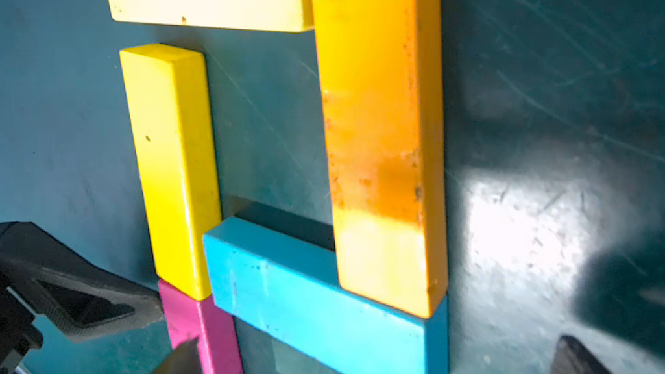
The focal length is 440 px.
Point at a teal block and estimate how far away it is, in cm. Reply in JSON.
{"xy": [273, 274], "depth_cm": 14.3}
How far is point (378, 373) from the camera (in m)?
0.127
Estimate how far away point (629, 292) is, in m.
0.097
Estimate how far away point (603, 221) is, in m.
0.096
